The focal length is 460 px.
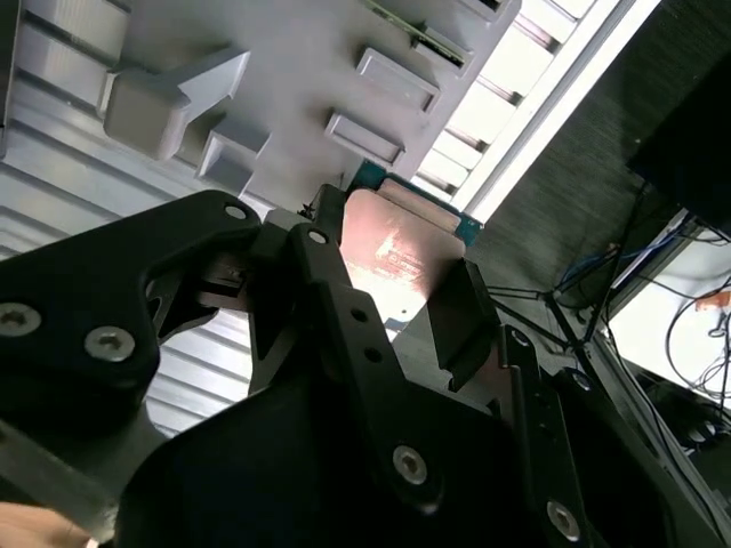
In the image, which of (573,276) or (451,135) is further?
(573,276)

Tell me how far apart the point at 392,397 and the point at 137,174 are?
35.0 cm

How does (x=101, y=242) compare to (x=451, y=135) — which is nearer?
(x=101, y=242)

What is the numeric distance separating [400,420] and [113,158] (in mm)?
360

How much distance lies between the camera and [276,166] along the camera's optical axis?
1.124ft

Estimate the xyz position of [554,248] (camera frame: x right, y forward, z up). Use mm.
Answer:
(566, 1340, 70)

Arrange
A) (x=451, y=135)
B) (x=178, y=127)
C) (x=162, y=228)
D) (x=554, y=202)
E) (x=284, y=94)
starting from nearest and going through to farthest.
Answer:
(x=162, y=228)
(x=178, y=127)
(x=284, y=94)
(x=451, y=135)
(x=554, y=202)

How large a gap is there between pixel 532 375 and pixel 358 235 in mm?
68

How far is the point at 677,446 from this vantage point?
1.019 m

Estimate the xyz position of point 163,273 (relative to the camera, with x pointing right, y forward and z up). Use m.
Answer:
(-0.037, 0.083, 0.000)

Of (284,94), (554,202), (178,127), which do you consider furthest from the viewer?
(554,202)

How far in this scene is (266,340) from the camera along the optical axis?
10.4 centimetres

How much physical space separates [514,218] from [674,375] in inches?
29.57

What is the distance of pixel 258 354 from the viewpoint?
10.3 centimetres

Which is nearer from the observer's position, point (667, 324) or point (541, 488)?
point (541, 488)

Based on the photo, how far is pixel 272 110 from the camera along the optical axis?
32.0 cm

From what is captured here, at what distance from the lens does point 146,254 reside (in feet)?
0.267

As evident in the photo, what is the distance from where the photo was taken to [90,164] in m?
0.350

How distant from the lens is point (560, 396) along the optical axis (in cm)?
10.6

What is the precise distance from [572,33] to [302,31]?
179 mm

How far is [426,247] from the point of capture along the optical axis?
146 millimetres

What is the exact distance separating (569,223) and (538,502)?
1.361 metres

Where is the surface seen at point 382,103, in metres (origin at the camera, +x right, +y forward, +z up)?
(0.013, 0.316, 0.118)
